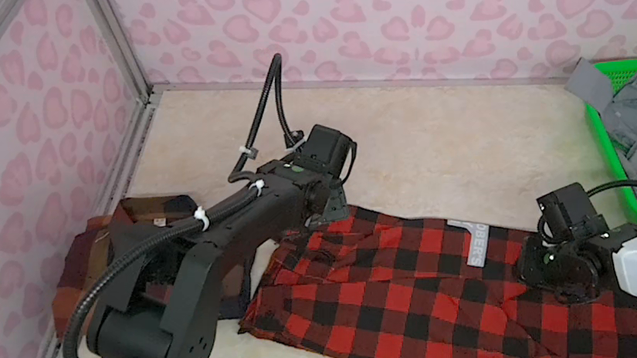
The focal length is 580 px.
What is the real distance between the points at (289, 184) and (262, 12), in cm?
56.1
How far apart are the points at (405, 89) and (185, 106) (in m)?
0.46
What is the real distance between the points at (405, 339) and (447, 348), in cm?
6.3
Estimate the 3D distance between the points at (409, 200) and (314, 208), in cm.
36.0
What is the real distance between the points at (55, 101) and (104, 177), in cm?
21.1
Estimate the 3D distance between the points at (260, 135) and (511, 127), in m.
0.58
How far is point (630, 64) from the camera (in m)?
1.13
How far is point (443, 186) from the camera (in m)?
1.07
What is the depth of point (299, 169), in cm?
70.6
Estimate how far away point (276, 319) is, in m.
0.88
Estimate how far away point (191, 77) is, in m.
1.25
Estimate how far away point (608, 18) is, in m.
1.15
